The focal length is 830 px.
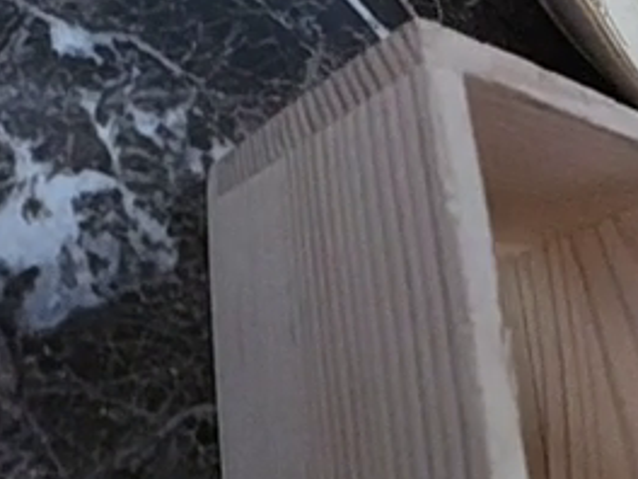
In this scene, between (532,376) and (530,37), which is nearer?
(532,376)

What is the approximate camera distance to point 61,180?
0.405 ft

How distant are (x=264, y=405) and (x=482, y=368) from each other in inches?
1.57

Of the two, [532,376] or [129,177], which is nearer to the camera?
[129,177]

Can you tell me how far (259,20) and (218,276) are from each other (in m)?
0.058

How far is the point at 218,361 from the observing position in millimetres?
129

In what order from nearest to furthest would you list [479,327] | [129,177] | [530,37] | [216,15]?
[479,327], [129,177], [216,15], [530,37]

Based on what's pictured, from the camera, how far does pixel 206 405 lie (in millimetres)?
127

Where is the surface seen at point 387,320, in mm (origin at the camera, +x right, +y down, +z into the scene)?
(8, 10, 99)

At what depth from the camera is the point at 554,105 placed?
11.6 cm

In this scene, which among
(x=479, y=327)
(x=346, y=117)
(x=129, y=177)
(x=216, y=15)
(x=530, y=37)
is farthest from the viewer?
(x=530, y=37)

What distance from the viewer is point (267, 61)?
0.159 m

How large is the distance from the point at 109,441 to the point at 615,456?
0.097m

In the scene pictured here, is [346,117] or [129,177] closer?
[346,117]

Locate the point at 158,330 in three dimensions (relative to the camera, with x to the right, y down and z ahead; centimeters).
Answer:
(-2.5, 1.4, 12.6)

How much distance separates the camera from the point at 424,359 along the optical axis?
0.309 ft

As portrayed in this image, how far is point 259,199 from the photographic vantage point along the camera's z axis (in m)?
0.125

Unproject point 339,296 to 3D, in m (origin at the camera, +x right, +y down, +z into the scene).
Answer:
(0.003, 0.007, 0.107)

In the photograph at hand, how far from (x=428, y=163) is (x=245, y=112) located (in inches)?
2.41

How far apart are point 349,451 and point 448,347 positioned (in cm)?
2.1

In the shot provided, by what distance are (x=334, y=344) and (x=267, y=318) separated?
0.052ft

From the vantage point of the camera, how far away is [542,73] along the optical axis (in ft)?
0.380

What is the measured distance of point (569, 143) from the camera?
127mm
